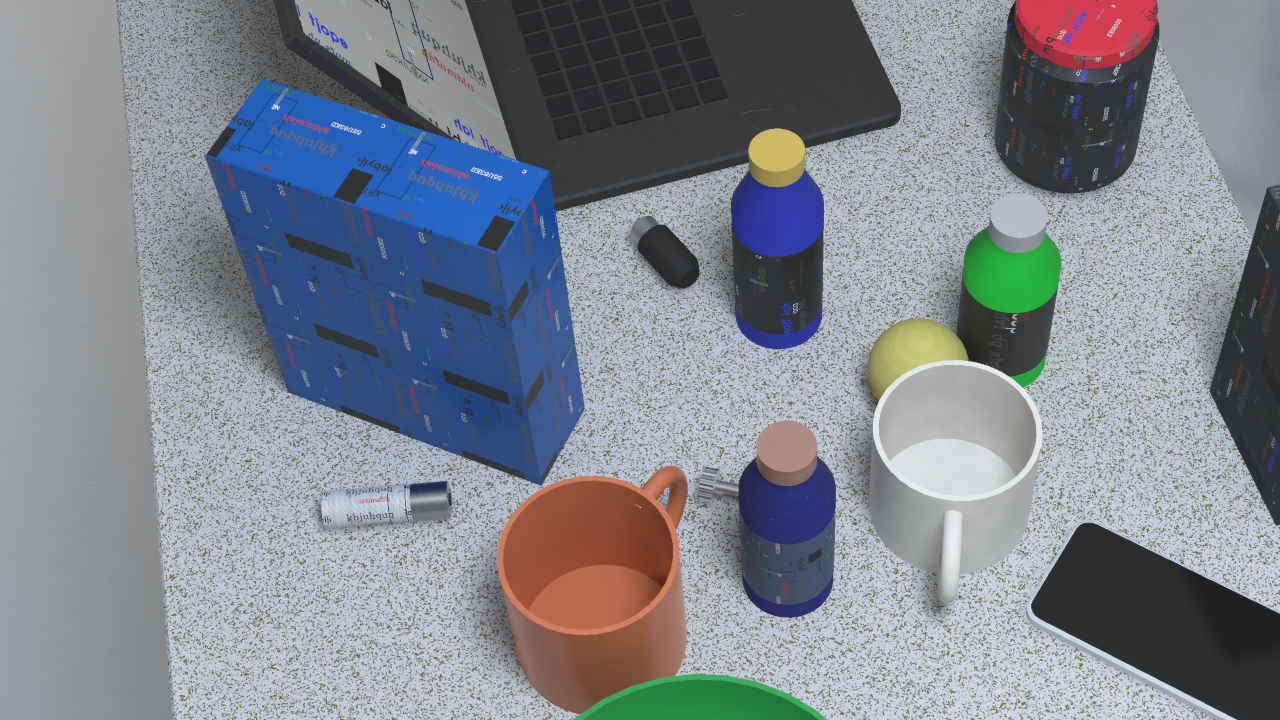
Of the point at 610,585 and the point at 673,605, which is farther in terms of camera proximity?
the point at 610,585

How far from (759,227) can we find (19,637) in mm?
1059

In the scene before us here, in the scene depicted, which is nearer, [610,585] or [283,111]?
[283,111]

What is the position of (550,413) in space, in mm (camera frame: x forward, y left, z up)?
(1163, 49, -29)

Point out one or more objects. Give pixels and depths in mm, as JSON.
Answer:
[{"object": "plug", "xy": [665, 252], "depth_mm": 1252}, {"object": "mug", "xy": [954, 454], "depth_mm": 1181}]

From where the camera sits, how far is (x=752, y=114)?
1.323 meters

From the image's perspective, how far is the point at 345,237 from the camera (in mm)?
1066

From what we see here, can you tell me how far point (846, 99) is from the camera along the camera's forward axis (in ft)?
4.348

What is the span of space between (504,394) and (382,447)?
12.0 centimetres

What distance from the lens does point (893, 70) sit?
1353mm

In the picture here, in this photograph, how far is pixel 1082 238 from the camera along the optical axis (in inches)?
49.87

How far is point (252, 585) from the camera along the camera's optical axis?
1.165 m

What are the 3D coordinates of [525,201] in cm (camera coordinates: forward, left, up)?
(103.3, 5.6, 7.7)

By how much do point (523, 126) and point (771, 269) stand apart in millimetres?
235

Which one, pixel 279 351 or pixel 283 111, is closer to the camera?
pixel 283 111

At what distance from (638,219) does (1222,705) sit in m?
0.440

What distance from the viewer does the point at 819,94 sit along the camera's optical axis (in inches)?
52.33

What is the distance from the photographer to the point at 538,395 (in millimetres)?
1135
